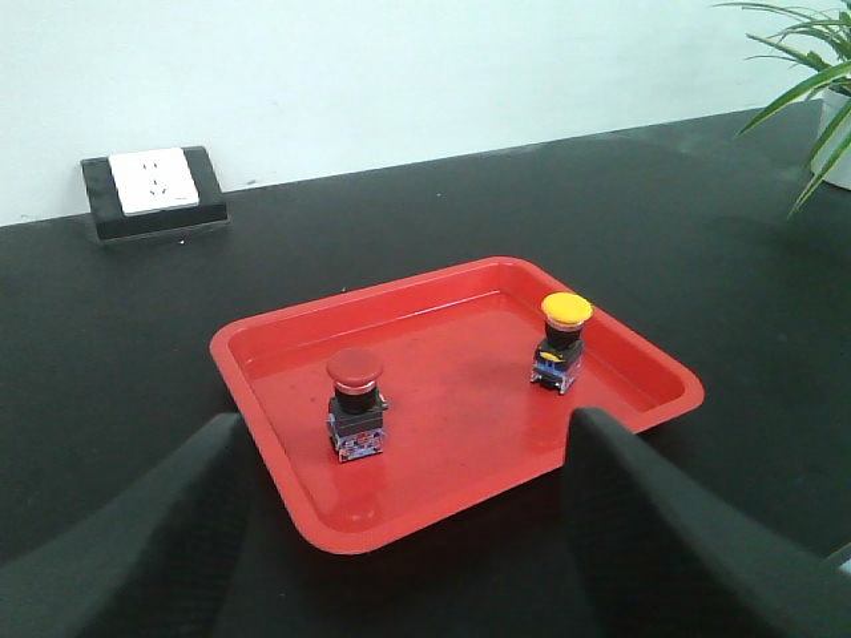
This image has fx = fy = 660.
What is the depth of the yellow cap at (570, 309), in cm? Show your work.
Real span ≈ 3.9 cm
Endpoints: (541, 309), (592, 309)
Span in the image = 592 - 541 = 51 px
Depth = focal length * real span / span in the image = 660 * 3.9 / 51 = 50.5 cm
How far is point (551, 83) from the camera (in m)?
1.072
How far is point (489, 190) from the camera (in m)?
0.923
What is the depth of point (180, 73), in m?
0.794
